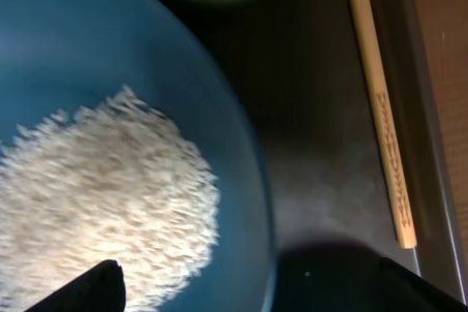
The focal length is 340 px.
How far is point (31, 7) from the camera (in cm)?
12.9
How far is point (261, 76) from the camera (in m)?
0.152
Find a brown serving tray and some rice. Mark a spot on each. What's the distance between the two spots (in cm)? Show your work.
Brown serving tray: pixel (278, 39), depth ≈ 15.0 cm
Rice: pixel (97, 193), depth ≈ 14.8 cm
Gap in the image plane ≈ 10.6 cm
Depth gap = 15.0 - 14.8 = 0.2 cm
Distance = sqrt(gap in the image plane^2 + depth gap^2) = sqrt(10.6^2 + 0.2^2) = 10.6 cm
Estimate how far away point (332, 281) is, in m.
0.163
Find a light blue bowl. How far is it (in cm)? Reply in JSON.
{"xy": [32, 40], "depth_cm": 13.8}
